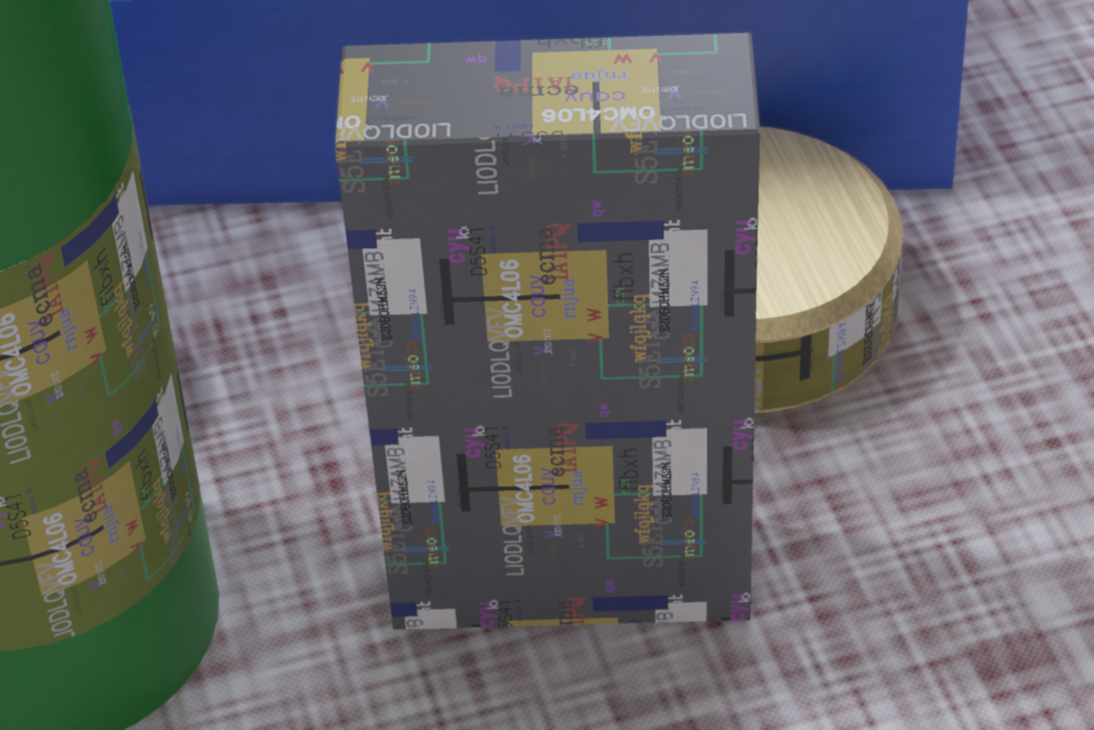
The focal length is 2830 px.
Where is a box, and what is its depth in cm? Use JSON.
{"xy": [557, 323], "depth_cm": 63.2}
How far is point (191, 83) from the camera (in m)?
0.792
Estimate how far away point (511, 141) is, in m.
0.594
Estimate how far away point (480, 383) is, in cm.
64.5
